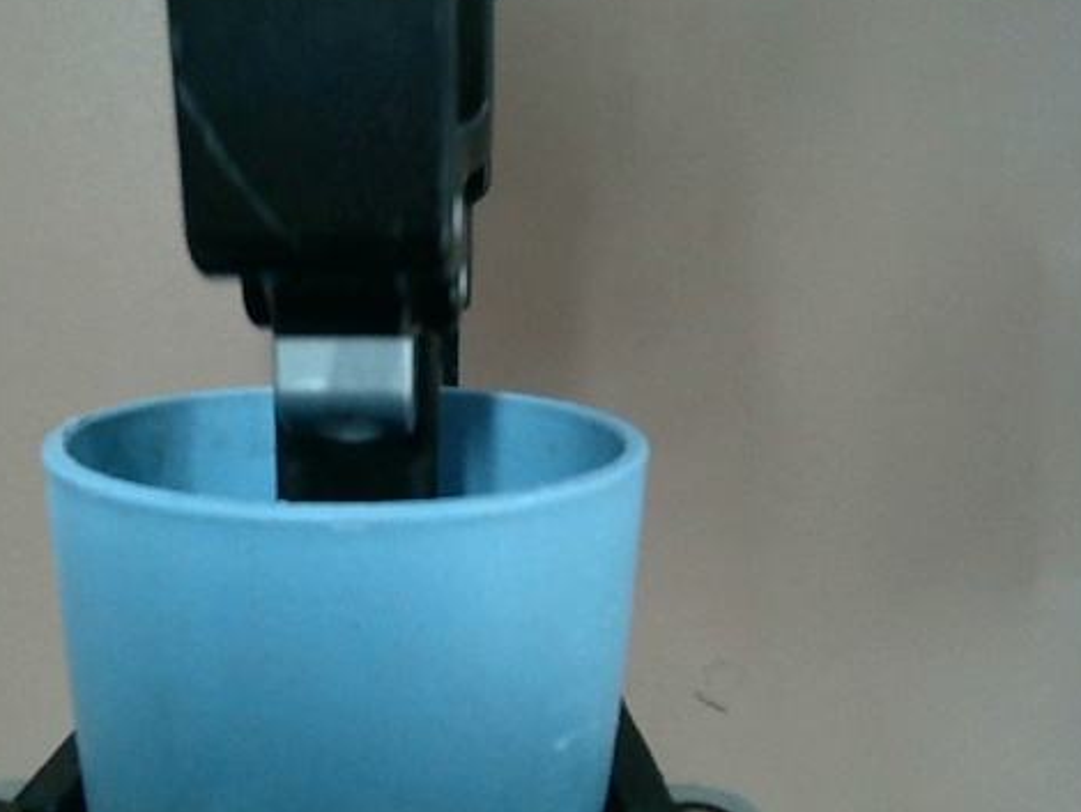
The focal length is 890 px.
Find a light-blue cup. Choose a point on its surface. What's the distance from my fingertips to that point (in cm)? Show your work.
Where the fingertips would meet: pixel (363, 754), depth ≈ 16.4 cm
Light-blue cup: pixel (348, 705), depth ≈ 8.6 cm
Forward = object depth - fingertip depth = 8.6 - 16.4 = -7.8 cm
Right of the fingertips ≈ 0.3 cm
Down from the fingertips ≈ -3.4 cm
Straight-line distance = √(forward² + right² + down²) = √((-7.8)² + 0.3² + (-3.4)²) = 8.5 cm
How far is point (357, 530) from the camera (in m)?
0.081
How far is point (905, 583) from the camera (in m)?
0.454
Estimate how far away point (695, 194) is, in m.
0.439
